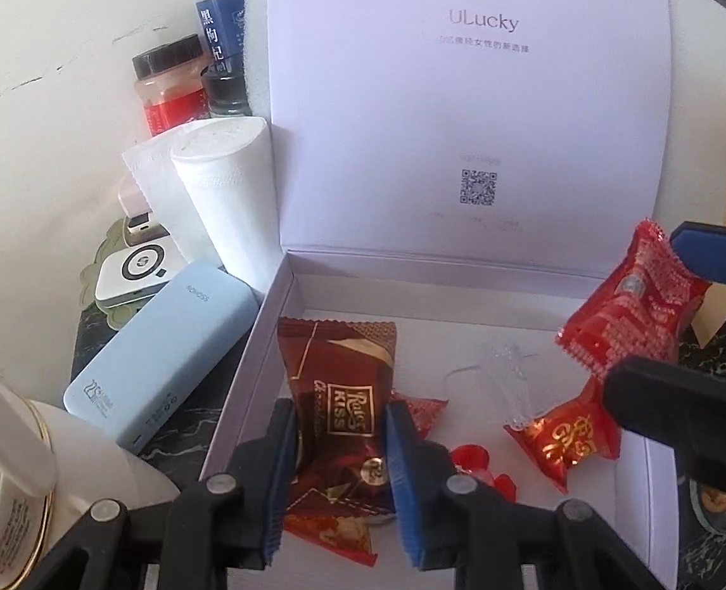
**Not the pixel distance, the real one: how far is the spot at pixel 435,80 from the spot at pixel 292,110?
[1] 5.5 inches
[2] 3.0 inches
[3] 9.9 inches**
[2] 3.0 inches

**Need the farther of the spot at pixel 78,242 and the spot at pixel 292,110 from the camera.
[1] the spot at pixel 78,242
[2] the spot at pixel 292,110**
[1] the spot at pixel 78,242

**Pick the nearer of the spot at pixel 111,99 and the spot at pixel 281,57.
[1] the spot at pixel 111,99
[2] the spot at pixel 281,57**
[2] the spot at pixel 281,57

